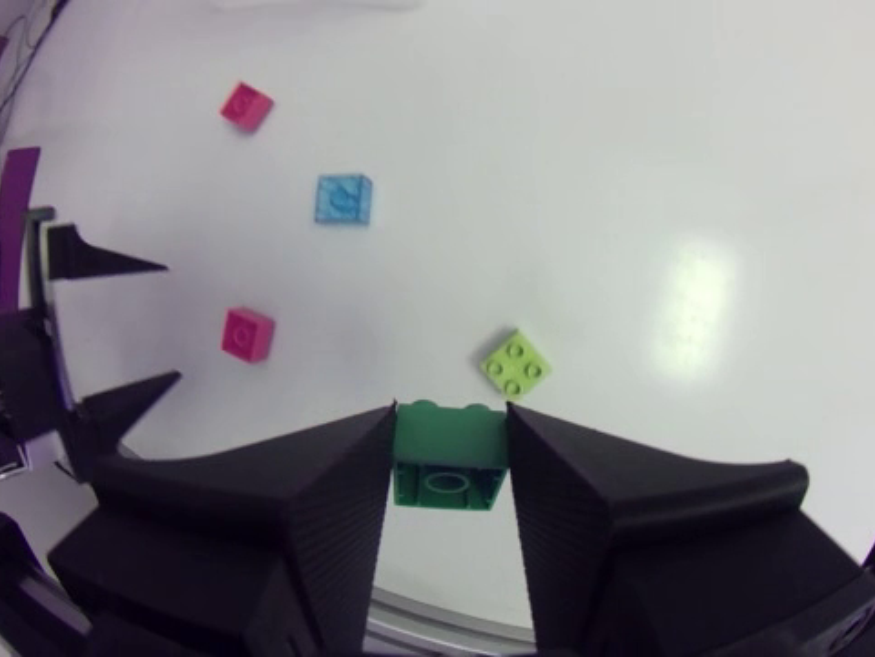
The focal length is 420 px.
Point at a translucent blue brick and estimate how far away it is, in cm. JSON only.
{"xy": [345, 198], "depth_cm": 25.1}
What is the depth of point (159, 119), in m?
0.30
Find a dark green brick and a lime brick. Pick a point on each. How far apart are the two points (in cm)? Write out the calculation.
Dark green brick: at (443, 462), depth ≈ 10.1 cm
Lime brick: at (516, 365), depth ≈ 24.2 cm
Difference across the image ≈ 3.9 cm
Depth difference = 24.2 - 10.1 = 14.1 cm
Straight-line distance = sqrt(difference across the image^2 + depth difference^2) = sqrt(3.9^2 + 14.1^2) = 14.6 cm
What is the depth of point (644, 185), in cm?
24.2
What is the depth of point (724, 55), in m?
0.22
